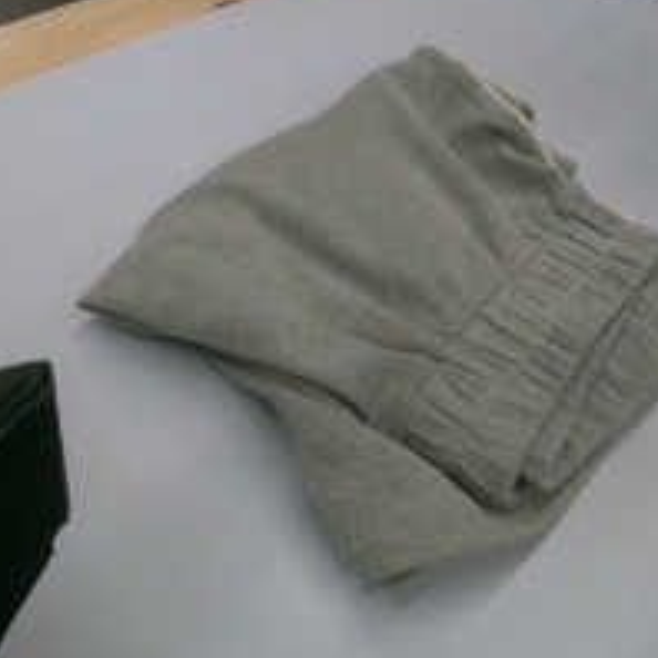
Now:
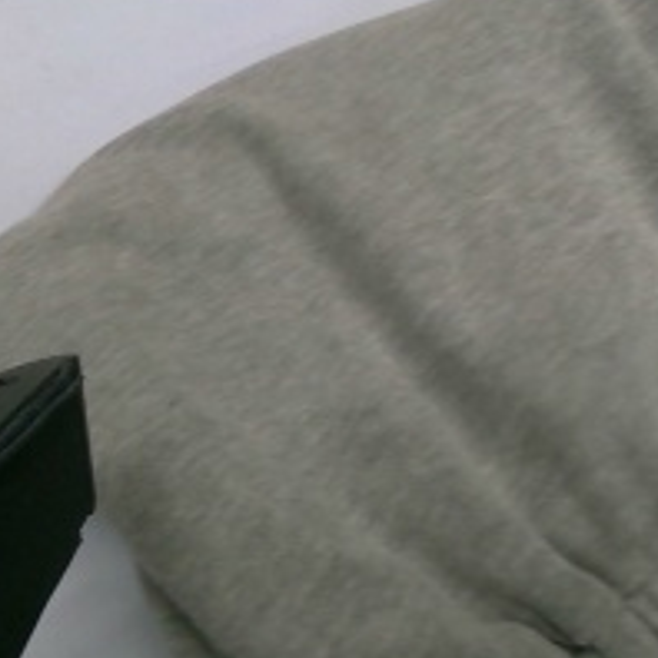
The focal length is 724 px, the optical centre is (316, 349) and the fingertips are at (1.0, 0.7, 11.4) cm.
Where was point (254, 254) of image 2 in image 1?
[255, 244]
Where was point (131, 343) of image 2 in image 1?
[207, 288]
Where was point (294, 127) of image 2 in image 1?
[260, 185]
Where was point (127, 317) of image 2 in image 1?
[204, 275]
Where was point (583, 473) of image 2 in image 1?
[426, 298]
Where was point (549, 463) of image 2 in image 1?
[412, 299]
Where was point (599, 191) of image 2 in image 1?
[417, 190]
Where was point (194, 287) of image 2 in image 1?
[230, 261]
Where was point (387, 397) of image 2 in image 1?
[334, 291]
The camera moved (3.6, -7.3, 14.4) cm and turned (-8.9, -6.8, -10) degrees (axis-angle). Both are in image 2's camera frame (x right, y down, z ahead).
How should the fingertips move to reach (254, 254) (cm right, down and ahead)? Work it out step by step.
In image 1: (255, 244)
Lens distortion: small
With the camera's turn undone = (255, 244) rotated by (8.9, 6.8, 10) degrees = (370, 124)
Disparity in y = 124 − 254 = -130 px
Pixels from centre = 124 − 349 = -225 px
Depth = (focal length × move down − pixels from centre × move ahead) / disparity = (724 × (-7.3) − (-225) × 14.4) / (-130) = (-5285.2 − (-3240)) / (-130) = -2045.2 / (-130) = 15.7 cm
Right of the camera = (x − centre x) × depth / focal length = (254 − 316) × 15.7 / 724 = -1.3 cm
Down from the camera = (y − centre y) × depth / focal length = (254 − 349) × 15.7 / 724 = -2.1 cm
From the fingertips = (right, down, depth) − fingertips = (-1.3, -2.1, 15.7) − (1.0, 0.7, 11.4) = (-2.3, -2.8, 4.3) cm
If I closed now, would that point be between the fingertips? no
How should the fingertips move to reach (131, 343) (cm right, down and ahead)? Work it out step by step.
In image 1: (207, 288)
Lens distortion: small
With the camera's turn undone = (207, 288) rotated by (8.9, 6.8, 10) degrees = (314, 163)
Disparity in x = 314 − 131 = 183 px
Pixels from centre = 314 − 316 = -2 px
Depth = (focal length × move right − pixels from centre × move ahead) / disparity = (724 × 3.6 − (-2) × 14.4) / 183 = (2606.4 − (-28.8)) / 183 = 2635.2 / 183 = 14.4 cm
Right of the camera = (x − centre x) × depth / focal length = (131 − 316) × 14.4 / 724 = -3.7 cm
Down from the camera = (y − centre y) × depth / focal length = (343 − 349) × 14.4 / 724 = -0.1 cm
From the fingertips = (right, down, depth) − fingertips = (-3.7, -0.1, 14.4) − (1.0, 0.7, 11.4) = (-4.7, -0.8, 3.0) cm
If I closed now, would that point be between the fingertips? no
